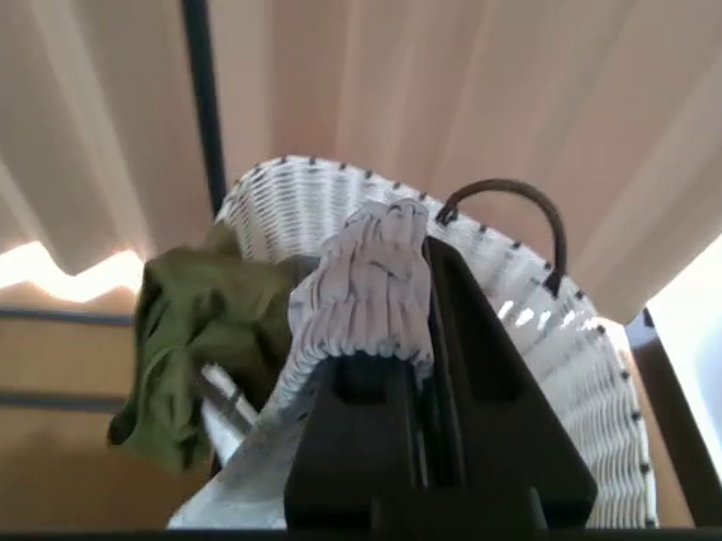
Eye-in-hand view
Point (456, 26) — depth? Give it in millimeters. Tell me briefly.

The camera is separated from point (456, 26) by 617 mm.

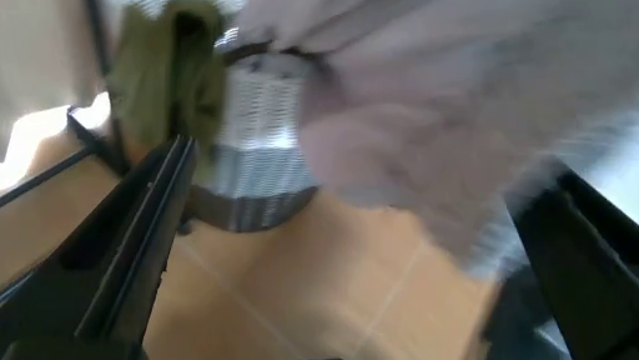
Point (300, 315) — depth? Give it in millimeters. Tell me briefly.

The camera is separated from point (300, 315) by 829 mm.

